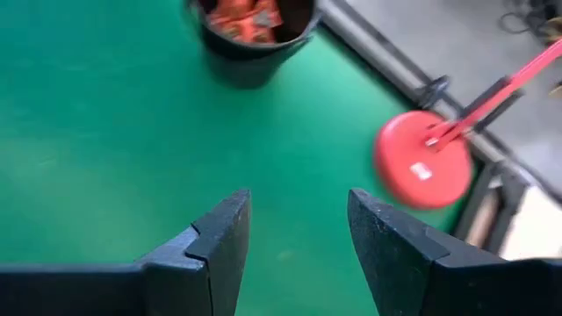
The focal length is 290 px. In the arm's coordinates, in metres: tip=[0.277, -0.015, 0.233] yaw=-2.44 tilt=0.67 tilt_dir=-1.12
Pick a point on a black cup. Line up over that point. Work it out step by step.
Black cup: at (244, 62)
Where the gripper would land: (248, 228)
Error right in the image ~ -0.017 m
Error up in the image ~ 0.174 m
Image right, in the arm's axes = (cos(yaw), sin(yaw)) = (cos(-2.44), sin(-2.44)) = (-0.764, -0.645)
Image up, in the arm's axes = (-sin(yaw), cos(yaw)) = (0.645, -0.764)
Move = error right * image right + error up * image up = -0.017 * (-0.764, -0.645) + 0.174 * (0.645, -0.764) = (0.125, -0.122) m
Target = tip + move = (0.277, -0.015) + (0.125, -0.122) = (0.402, -0.137) m
Distance to move = sqrt(0.125**2 + (-0.122)**2) = 0.175 m
Lined up before the move (within 0.02 m)? 0.175 >= 0.02, so no
